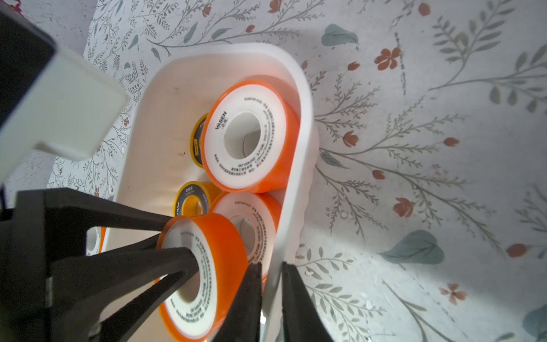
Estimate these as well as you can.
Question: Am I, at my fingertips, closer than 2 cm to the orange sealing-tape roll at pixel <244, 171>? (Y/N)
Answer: N

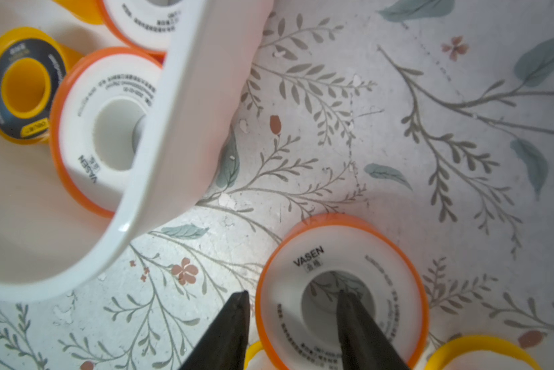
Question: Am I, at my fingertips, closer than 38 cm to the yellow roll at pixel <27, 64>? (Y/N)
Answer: Y

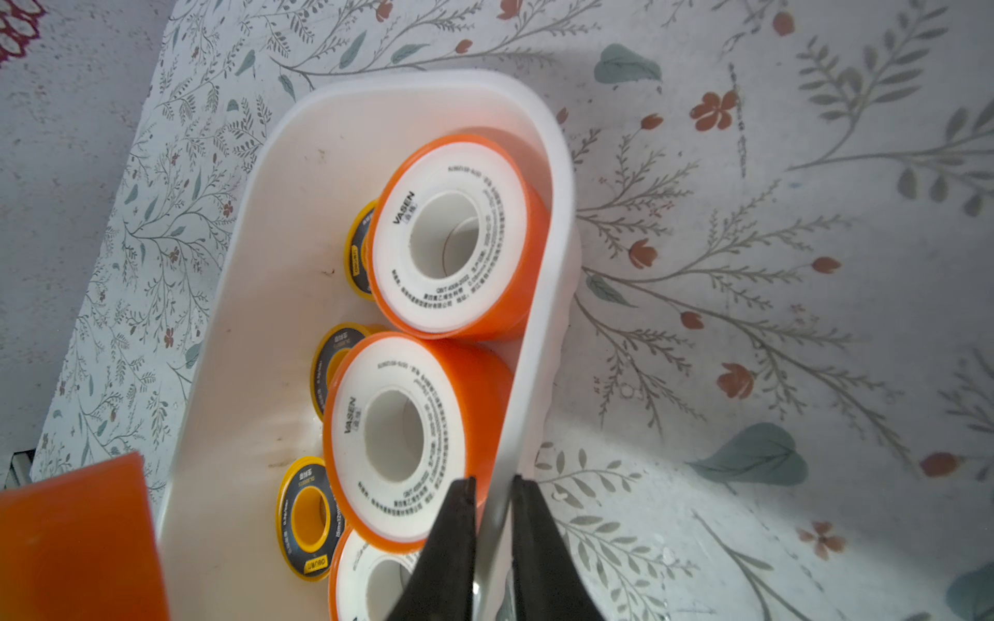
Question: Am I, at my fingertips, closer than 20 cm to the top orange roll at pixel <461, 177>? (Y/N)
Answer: Y

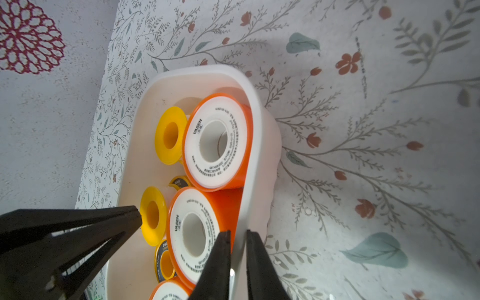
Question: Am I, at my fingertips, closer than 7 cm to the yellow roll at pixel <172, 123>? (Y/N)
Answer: N

